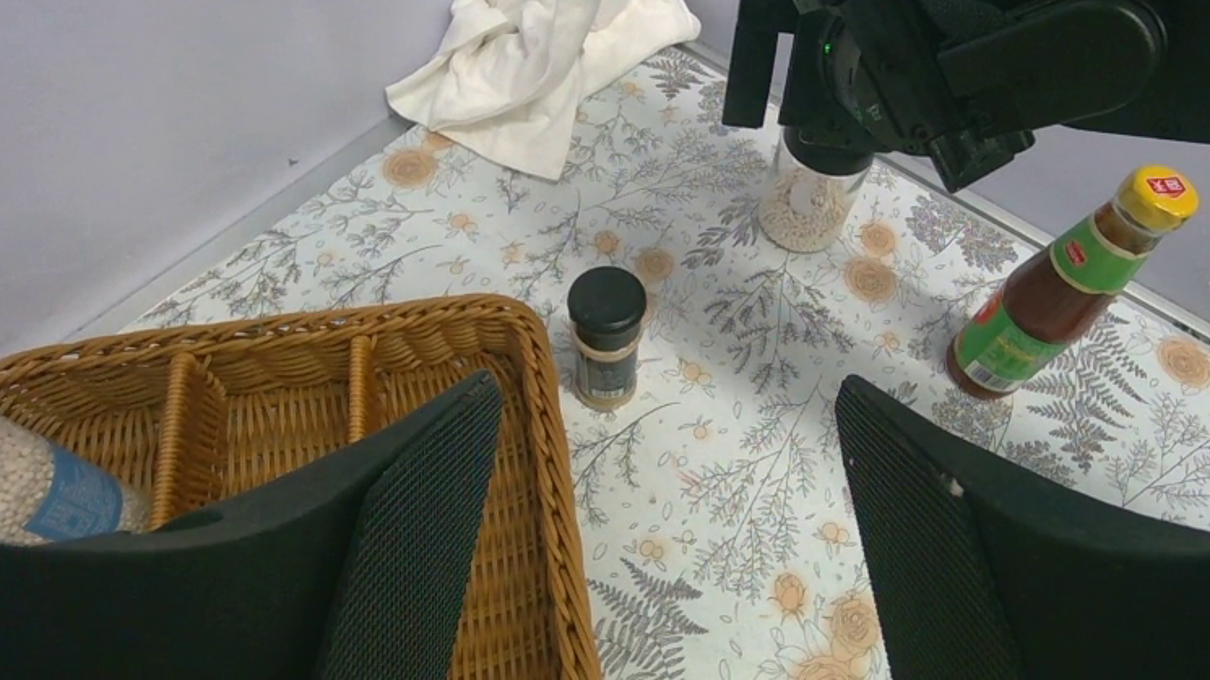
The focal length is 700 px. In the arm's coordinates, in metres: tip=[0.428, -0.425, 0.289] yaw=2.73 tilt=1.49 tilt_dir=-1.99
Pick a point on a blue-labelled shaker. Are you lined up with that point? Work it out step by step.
Blue-labelled shaker: pixel (46, 489)
Spot straight below the gripper: (614, 626)
Offset right in the picture ≈ -0.239 m
Offset up in the picture ≈ 0.027 m
Picture right, in the arm's axes = (cos(yaw), sin(yaw)) = (cos(2.73), sin(2.73)) = (-0.916, 0.400)
Picture up, in the arm's axes = (-sin(yaw), cos(yaw)) = (-0.400, -0.916)
Move = offset right × picture right + offset up × picture up = -0.239 × (-0.916, 0.400) + 0.027 × (-0.400, -0.916) = (0.208, -0.120) m
Target = tip + move = (0.428, -0.425) + (0.208, -0.120) = (0.636, -0.545) m
Length of the move = √(0.208² + (-0.120)²) = 0.240 m
Lined up (within 0.02 m)? 0.240 ≥ 0.02, so no
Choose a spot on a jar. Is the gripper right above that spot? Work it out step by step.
Jar: pixel (801, 210)
Spot straight below the gripper: (614, 626)
Offset right in the picture ≈ 0.112 m
Offset up in the picture ≈ 0.258 m
Picture right, in the arm's axes = (cos(yaw), sin(yaw)) = (cos(2.73), sin(2.73)) = (-0.916, 0.400)
Picture up, in the arm's axes = (-sin(yaw), cos(yaw)) = (-0.400, -0.916)
Move = offset right × picture right + offset up × picture up = 0.112 × (-0.916, 0.400) + 0.258 × (-0.400, -0.916) = (-0.206, -0.192) m
Target = tip + move = (0.428, -0.425) + (-0.206, -0.192) = (0.222, -0.617) m
Length of the move = √((-0.206)² + (-0.192)²) = 0.282 m
Lined up (within 0.02 m)? 0.282 ≥ 0.02, so no
